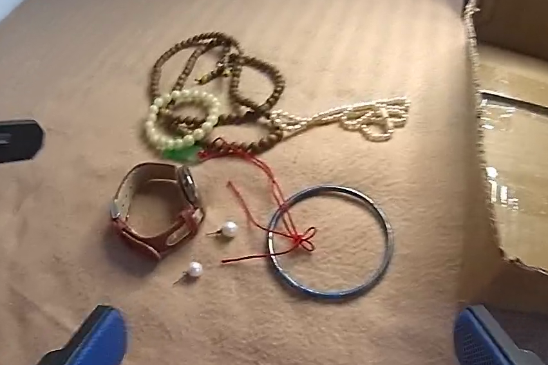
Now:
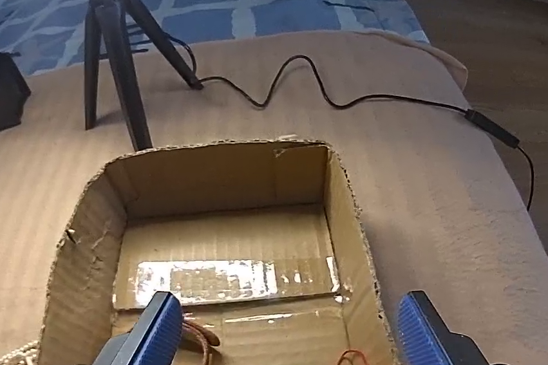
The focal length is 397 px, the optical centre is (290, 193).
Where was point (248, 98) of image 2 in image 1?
hidden
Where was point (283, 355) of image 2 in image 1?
out of view
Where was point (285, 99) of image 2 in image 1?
out of view
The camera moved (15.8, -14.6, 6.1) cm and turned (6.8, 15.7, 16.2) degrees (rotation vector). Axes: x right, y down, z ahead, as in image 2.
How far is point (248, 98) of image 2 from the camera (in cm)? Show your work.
In image 1: hidden, so can't triangulate
Estimated depth ≈ 39.2 cm
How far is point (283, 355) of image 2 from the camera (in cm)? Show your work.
In image 1: out of view, so can't triangulate
Estimated depth ≈ 22.2 cm
